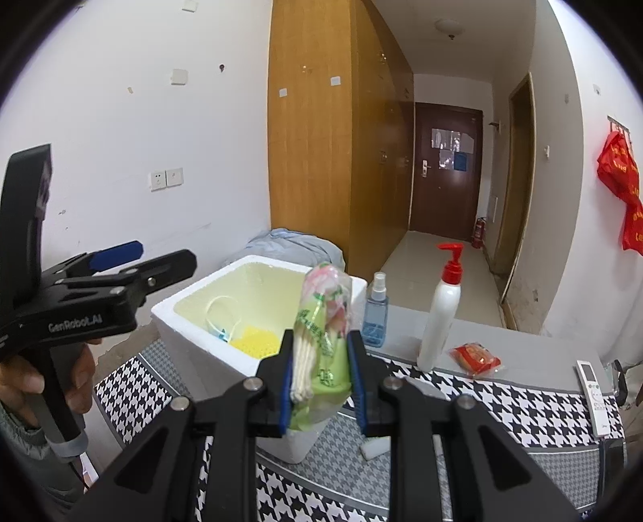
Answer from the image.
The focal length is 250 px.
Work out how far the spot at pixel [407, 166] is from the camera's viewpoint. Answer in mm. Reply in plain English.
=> Maybe 2888 mm.
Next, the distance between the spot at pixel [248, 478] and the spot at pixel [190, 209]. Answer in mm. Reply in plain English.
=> I'd say 1290 mm.
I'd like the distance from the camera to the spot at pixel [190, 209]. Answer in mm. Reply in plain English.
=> Close to 1092 mm.
